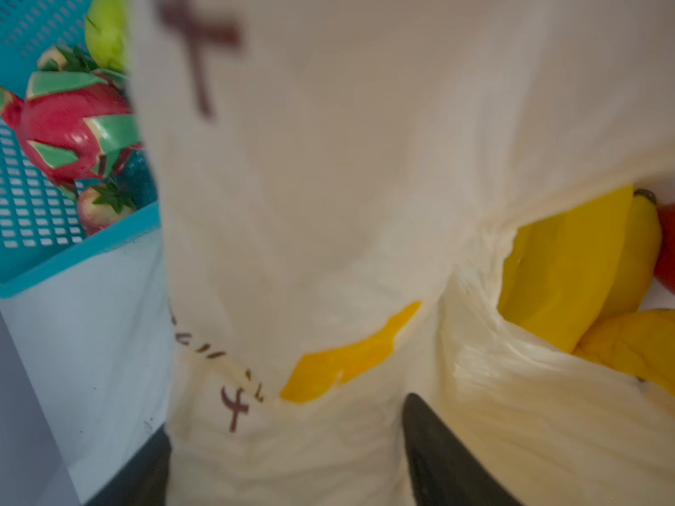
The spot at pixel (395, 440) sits 9 cm from the camera.
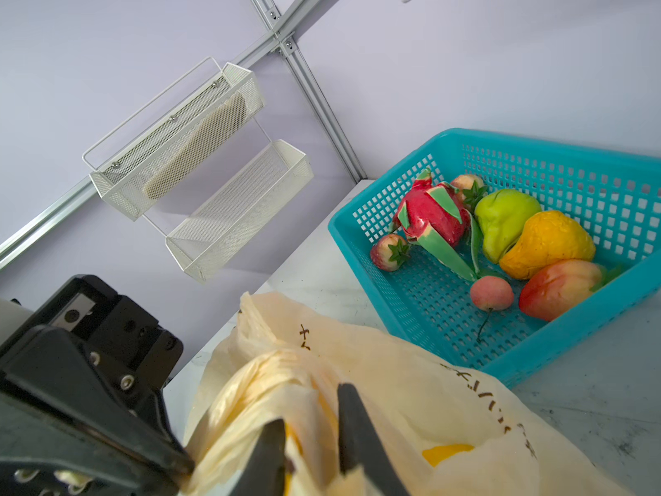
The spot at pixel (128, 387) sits 13 cm from the camera.
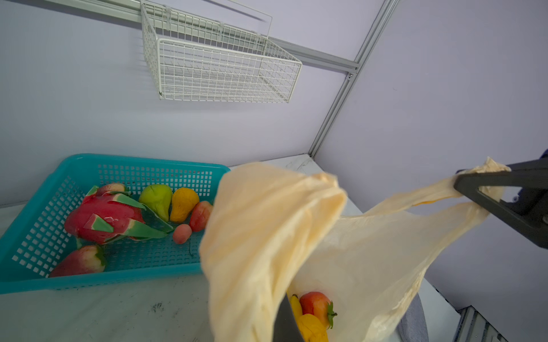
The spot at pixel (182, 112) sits 50 cm from the camera.
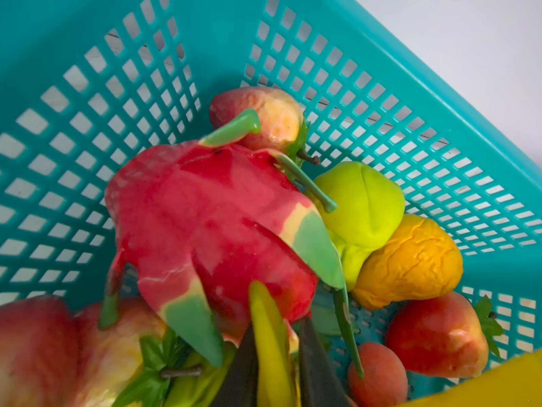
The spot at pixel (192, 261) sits 9 cm from the camera.
